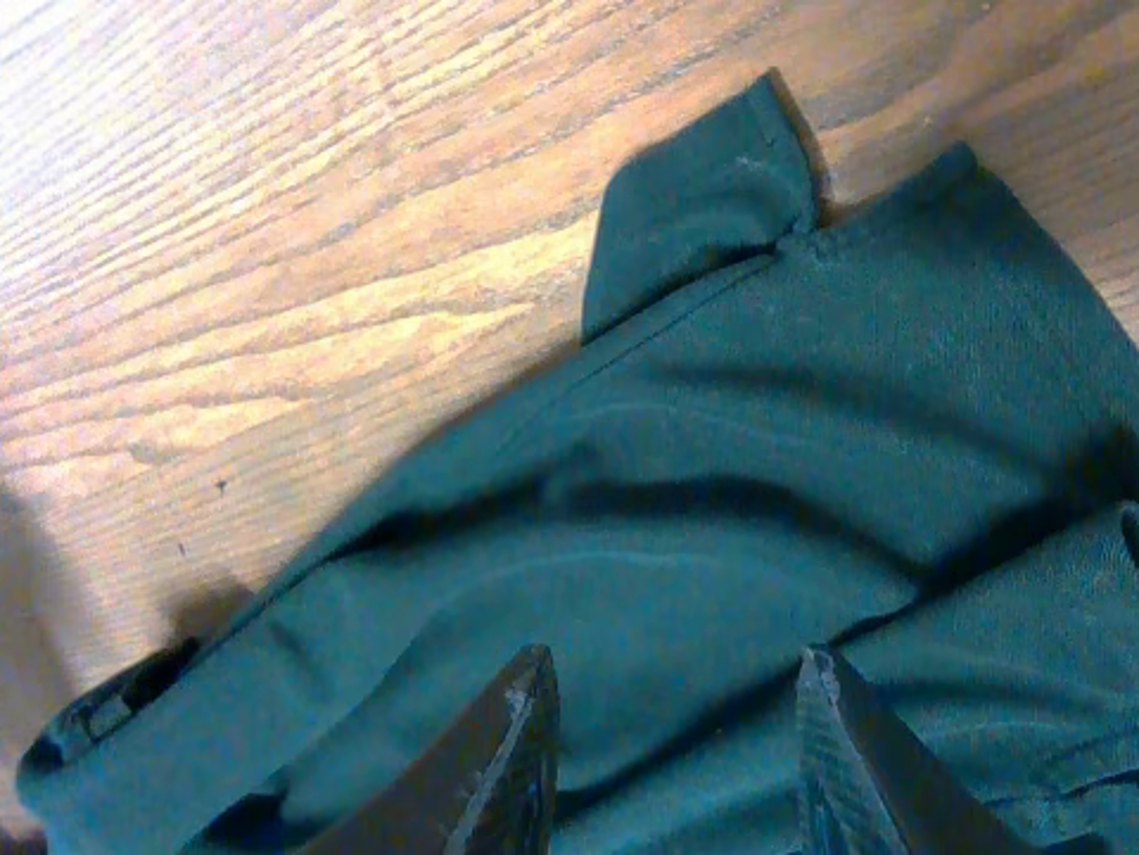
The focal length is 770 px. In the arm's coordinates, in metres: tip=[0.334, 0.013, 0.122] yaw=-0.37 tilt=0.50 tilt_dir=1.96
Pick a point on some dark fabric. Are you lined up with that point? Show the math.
Dark fabric: at (853, 452)
Spot straight below the gripper: (846, 519)
Error right in the picture ≈ 0.002 m
Error up in the picture ≈ 0.018 m
Picture right, in the arm's axes = (cos(yaw), sin(yaw)) = (cos(-0.37), sin(-0.37)) = (0.932, -0.362)
Picture up, in the arm's axes = (-sin(yaw), cos(yaw)) = (0.362, 0.932)
Move = error right × picture right + error up × picture up = 0.002 × (0.932, -0.362) + 0.018 × (0.362, 0.932) = (0.008, 0.016) m
Goal = tip + move = (0.334, 0.013) + (0.008, 0.016) = (0.342, 0.029) m
Distance to move = √(0.008² + 0.016²) = 0.018 m
Lined up (within 0.02 m)? 0.018 < 0.02, so yes
